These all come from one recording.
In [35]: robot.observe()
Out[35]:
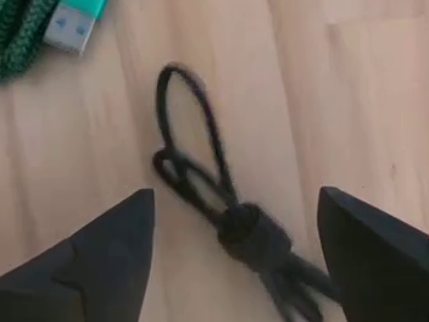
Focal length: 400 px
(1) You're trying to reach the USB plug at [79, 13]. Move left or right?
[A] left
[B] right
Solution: A
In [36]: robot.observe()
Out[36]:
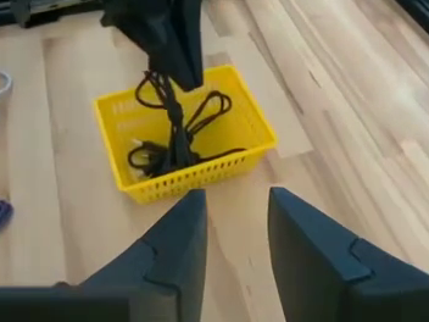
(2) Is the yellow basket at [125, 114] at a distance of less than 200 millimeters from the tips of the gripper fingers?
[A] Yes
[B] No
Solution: B
